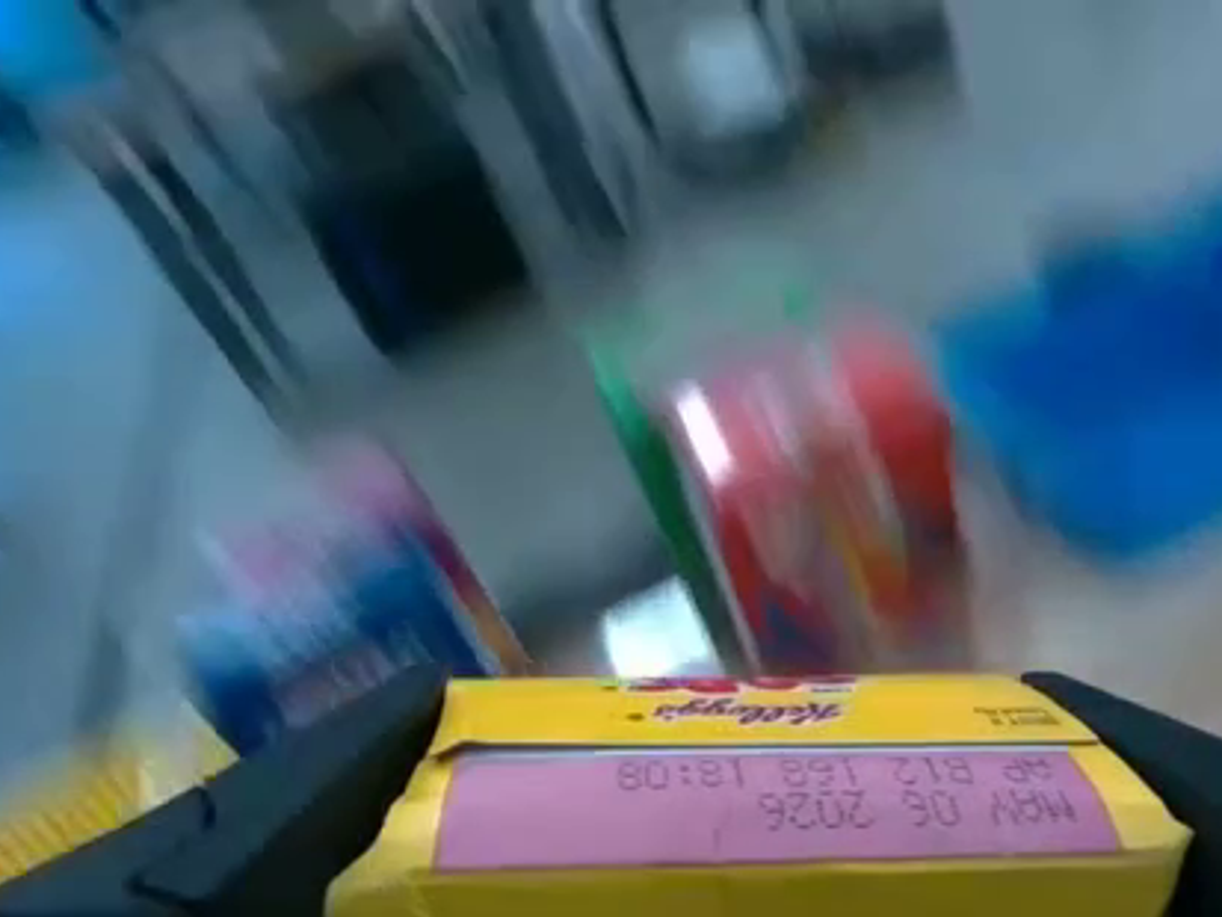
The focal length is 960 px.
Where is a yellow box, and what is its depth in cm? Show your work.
Pixel: (835, 871)
Edge pixels: (347, 871), (1176, 871)
Span in the image = 1176 - 347 = 829 px
Physical span ≈ 6.1 cm
Distance = focal length * physical span / span in the image = 960 * 6.1 / 829 = 7.1 cm
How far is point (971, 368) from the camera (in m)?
0.39
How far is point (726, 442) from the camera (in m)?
0.28
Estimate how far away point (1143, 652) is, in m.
0.33
